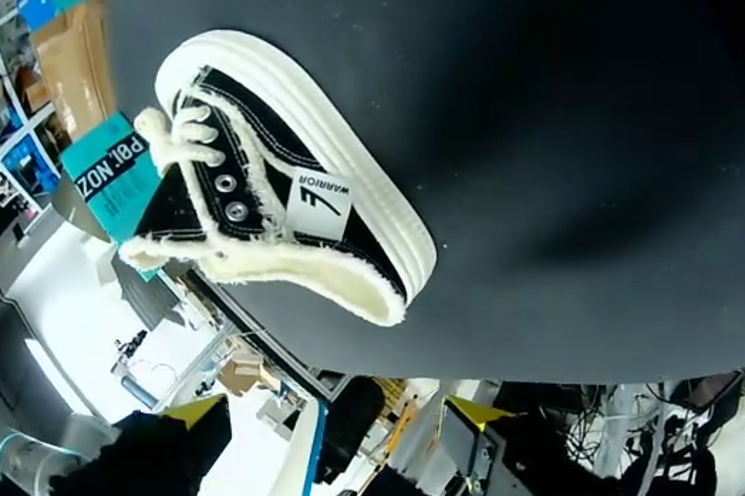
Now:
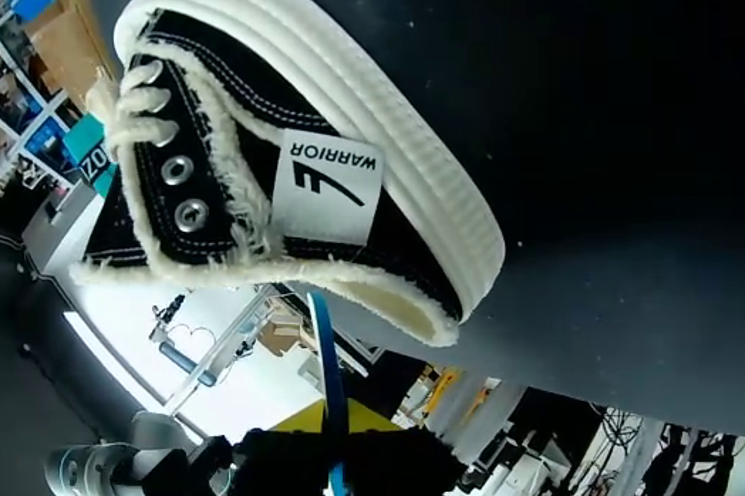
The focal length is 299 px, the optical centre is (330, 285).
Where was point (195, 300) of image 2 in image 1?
[157, 335]
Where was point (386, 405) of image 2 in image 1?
[346, 446]
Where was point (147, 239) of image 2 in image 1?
[208, 221]
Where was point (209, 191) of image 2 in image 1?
[247, 199]
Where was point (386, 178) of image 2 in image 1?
[354, 199]
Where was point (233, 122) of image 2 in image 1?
[262, 159]
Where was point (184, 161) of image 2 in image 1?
[230, 178]
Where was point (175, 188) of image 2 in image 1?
[225, 194]
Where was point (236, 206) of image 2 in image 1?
[265, 210]
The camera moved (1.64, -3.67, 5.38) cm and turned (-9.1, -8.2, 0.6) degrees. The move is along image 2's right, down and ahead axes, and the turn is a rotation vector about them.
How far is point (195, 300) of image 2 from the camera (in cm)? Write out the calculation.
Same point in image 1: (157, 335)
Lens distortion: too large to triangulate
Estimated depth ≈ 251.2 cm
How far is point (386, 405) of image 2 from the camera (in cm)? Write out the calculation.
Same point in image 1: (346, 446)
Lens distortion: too large to triangulate
Estimated depth ≈ 183.4 cm
